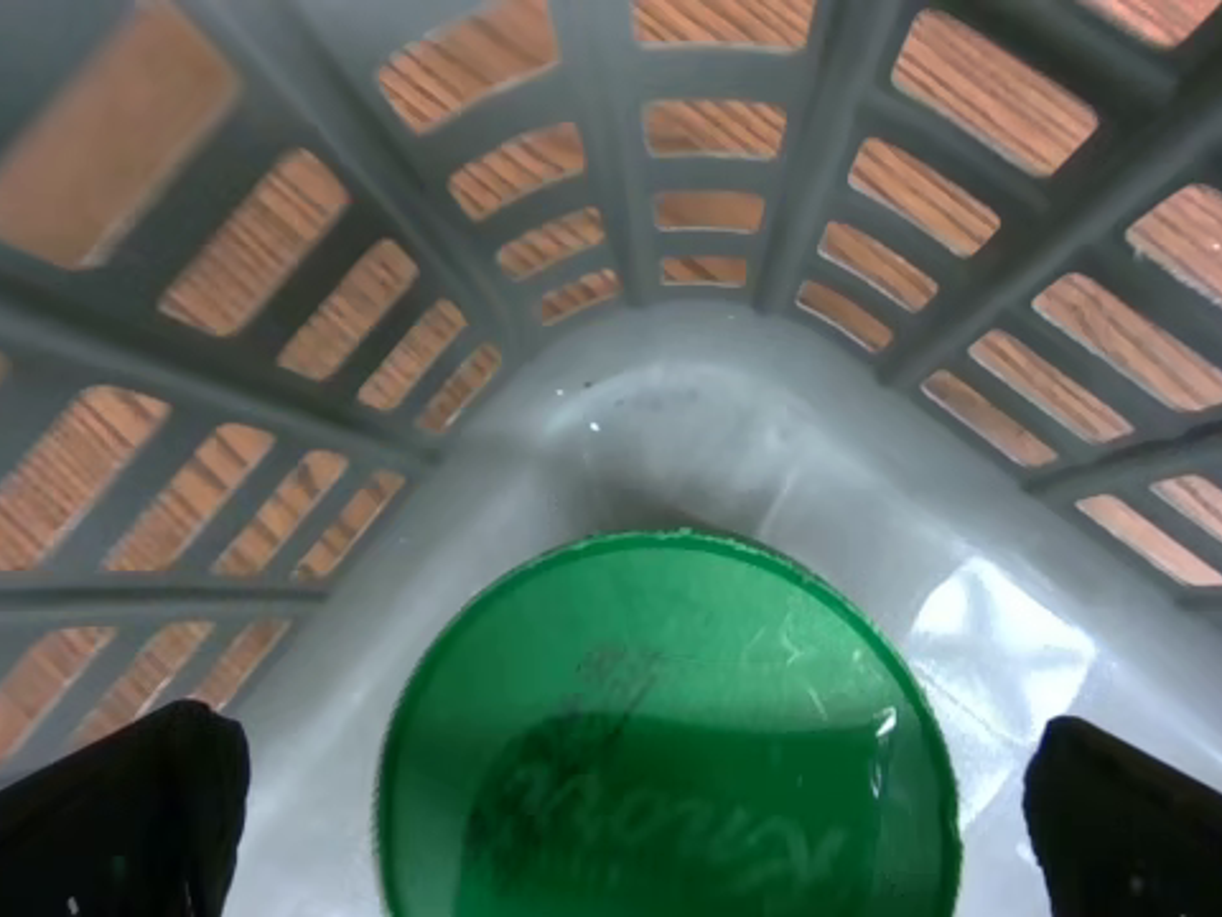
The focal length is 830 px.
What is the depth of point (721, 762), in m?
0.089
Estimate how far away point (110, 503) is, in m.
0.104
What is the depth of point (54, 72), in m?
0.064
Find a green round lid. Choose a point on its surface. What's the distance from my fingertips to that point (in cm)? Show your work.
Where the fingertips would meet: pixel (620, 753), depth ≈ 9.5 cm
Green round lid: pixel (665, 752), depth ≈ 8.9 cm
Ahead = object depth − fingertip depth = 8.9 − 9.5 = -0.6 cm
Right of the fingertips ≈ 0.5 cm
Down from the fingertips ≈ -0.2 cm
Total distance = √(ahead² + right² + down²) = √((-0.6)² + 0.5² + (-0.2)²) = 0.8 cm
